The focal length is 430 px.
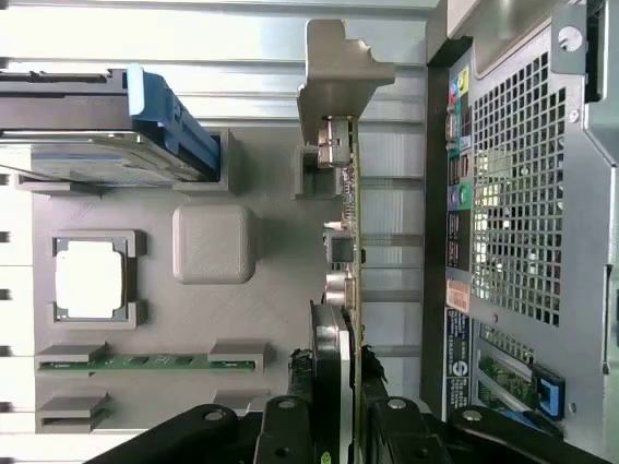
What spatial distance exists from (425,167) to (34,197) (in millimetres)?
265

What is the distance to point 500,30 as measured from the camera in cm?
23.8

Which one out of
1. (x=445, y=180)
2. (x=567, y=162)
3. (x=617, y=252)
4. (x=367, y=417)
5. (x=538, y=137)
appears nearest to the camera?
(x=367, y=417)

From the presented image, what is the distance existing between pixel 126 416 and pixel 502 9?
34.8 cm

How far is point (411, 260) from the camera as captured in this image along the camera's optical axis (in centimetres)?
30.4

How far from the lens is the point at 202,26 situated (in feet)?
0.988

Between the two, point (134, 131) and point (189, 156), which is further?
point (189, 156)

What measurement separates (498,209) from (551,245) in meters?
0.049

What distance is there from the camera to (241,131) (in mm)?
298

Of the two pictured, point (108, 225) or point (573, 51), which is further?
point (108, 225)

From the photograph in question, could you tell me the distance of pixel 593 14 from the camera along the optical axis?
0.153 metres

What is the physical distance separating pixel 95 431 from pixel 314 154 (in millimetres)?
243

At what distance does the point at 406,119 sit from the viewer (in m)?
0.303

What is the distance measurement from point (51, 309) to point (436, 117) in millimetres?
282

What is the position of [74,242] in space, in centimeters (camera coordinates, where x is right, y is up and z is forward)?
(-15.2, -0.7, 27.9)

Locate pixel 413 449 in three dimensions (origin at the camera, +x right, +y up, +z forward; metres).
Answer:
(0.020, -0.043, 0.083)

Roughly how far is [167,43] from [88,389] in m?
0.245

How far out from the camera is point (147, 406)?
292 millimetres

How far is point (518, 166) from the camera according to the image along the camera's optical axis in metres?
0.197

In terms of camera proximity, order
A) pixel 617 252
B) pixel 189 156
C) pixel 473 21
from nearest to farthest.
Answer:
pixel 617 252
pixel 189 156
pixel 473 21

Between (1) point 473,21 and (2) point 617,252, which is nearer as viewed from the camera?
(2) point 617,252

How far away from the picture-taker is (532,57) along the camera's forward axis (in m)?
0.184

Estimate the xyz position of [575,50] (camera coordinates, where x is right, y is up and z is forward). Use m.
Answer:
(0.093, 0.063, 0.149)
